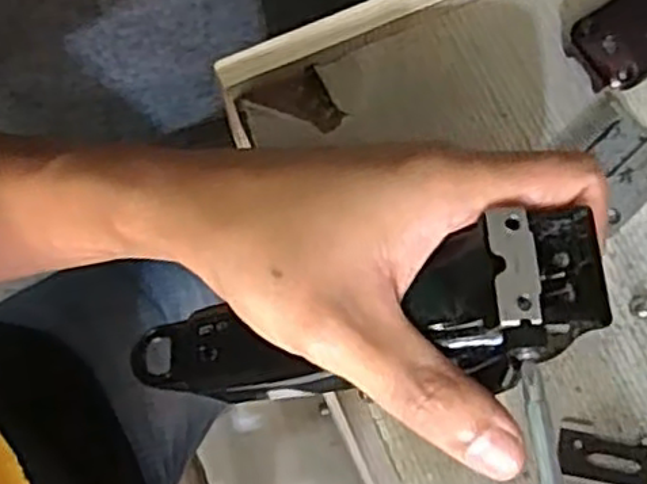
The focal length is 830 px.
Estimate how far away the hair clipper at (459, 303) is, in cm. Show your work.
Edge pixels: (135, 375), (593, 218)
Real span ≈ 16.2 cm
Span in pixels = √((593 - 135)² + (375 - 218)²) = 484 px
Depth = focal length · real span / span in pixels = 830 · 16.2 / 484 = 27.8 cm
